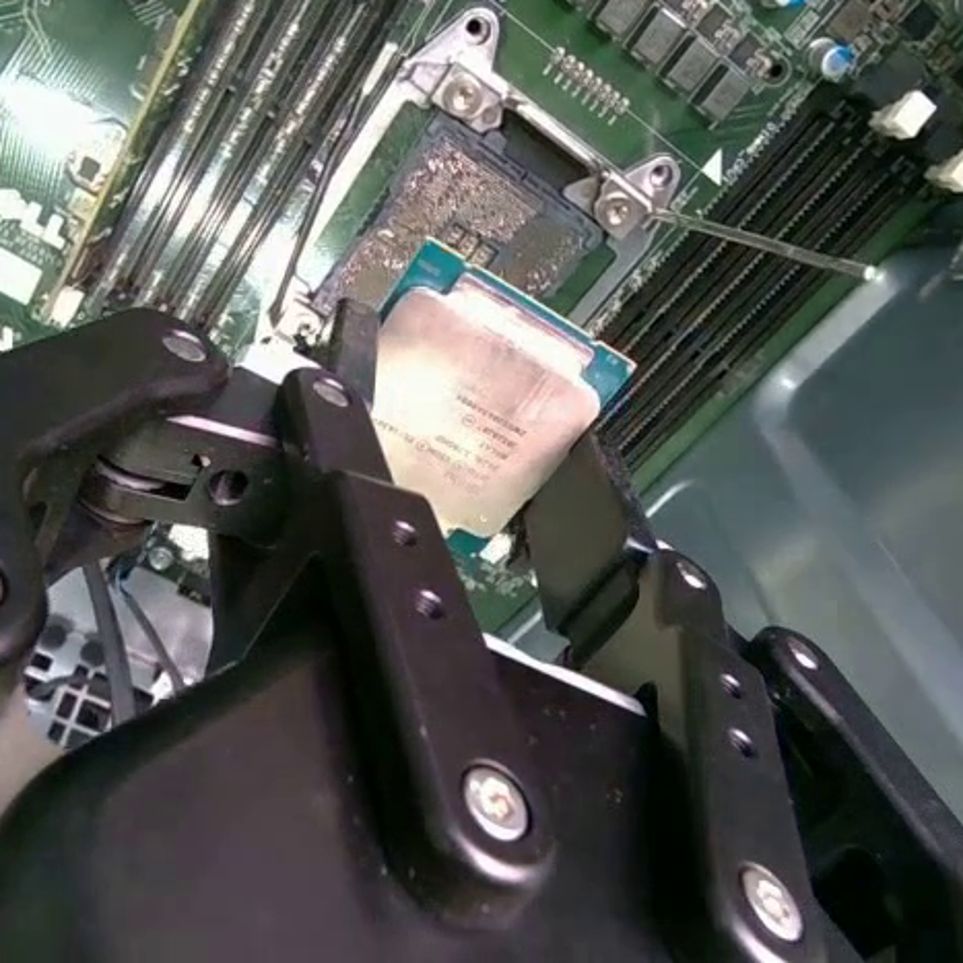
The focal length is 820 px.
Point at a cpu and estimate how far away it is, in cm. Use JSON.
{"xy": [497, 411], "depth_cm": 14.8}
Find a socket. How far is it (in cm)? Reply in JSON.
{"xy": [471, 188], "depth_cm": 19.8}
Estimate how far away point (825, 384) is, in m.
0.21
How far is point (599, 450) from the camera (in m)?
0.15
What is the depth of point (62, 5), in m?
0.18
